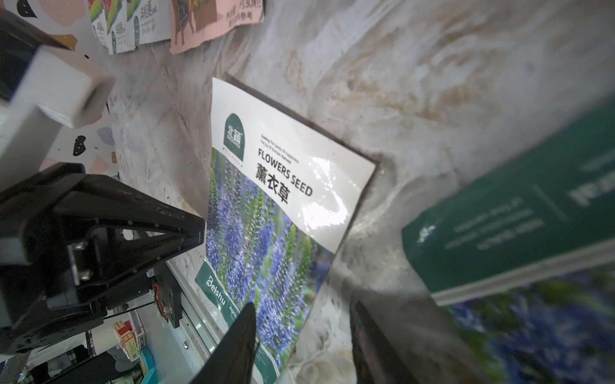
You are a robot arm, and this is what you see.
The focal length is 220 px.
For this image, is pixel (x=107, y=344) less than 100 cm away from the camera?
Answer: yes
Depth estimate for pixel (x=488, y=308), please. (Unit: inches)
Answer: It's 2.4 in away.
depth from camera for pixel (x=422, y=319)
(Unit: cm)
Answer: Approximately 7.8 cm.
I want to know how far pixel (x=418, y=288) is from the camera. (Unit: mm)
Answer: The depth is 77 mm.
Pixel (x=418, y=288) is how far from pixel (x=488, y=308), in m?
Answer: Approximately 0.020 m.
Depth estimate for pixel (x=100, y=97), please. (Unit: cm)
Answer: About 11.9 cm.
